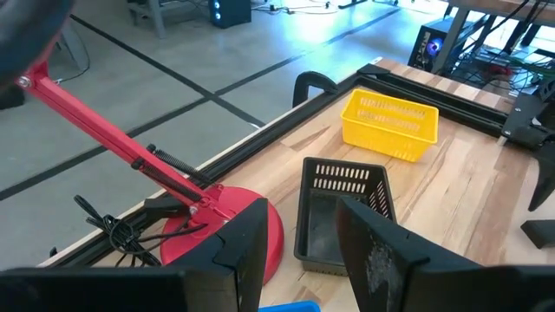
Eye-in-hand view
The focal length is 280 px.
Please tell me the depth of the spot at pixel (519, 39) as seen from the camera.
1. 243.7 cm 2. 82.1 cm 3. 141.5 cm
1
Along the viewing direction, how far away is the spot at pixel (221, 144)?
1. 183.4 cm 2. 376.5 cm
1
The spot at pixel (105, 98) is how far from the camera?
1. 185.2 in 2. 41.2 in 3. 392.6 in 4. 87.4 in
4
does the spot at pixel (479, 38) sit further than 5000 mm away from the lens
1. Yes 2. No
2
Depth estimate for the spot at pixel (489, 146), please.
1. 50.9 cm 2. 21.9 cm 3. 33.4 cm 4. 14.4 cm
1
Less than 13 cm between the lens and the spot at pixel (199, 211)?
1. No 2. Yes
1
